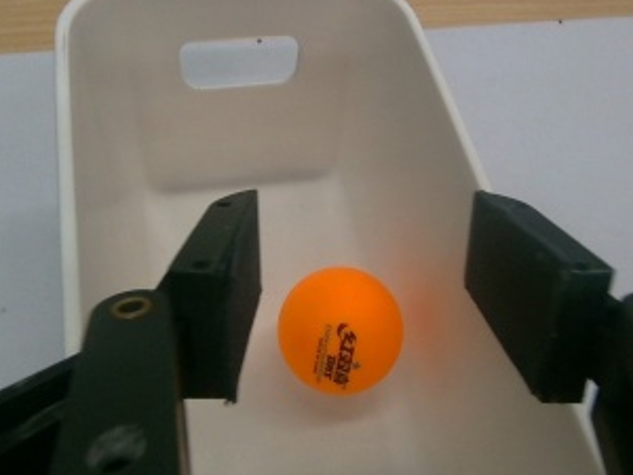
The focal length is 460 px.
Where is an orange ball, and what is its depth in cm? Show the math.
Location: (338, 317)
Endpoints: (340, 269), (340, 393)
Apparent size = 393 - 269 = 124 px
True size: about 3.9 cm
Depth = focal length * true size / apparent size = 460 * 3.9 / 124 = 14.5 cm
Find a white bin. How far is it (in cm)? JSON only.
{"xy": [336, 134], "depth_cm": 19.7}
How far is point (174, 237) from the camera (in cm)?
19.8
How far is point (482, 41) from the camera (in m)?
0.290
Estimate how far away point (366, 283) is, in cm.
14.8
